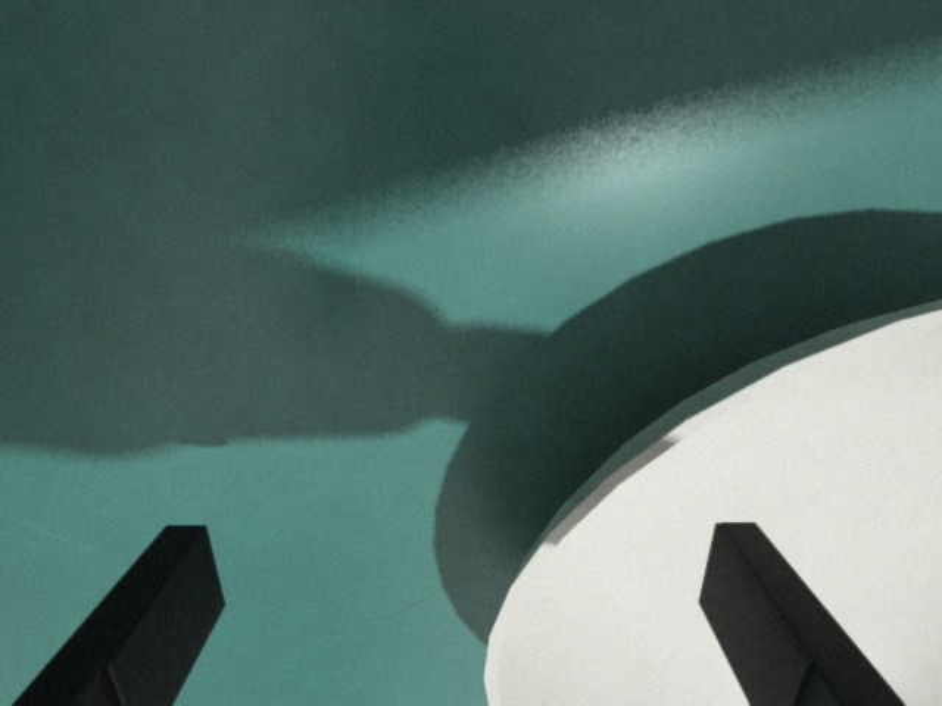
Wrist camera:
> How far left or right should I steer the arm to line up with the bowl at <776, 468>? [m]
0.085 m to the right
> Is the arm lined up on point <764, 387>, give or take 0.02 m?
No
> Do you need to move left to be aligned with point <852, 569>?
No
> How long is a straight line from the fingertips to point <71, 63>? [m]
~0.110 m
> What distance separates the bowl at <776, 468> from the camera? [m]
~0.142 m
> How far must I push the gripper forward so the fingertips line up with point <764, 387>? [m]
~0.005 m
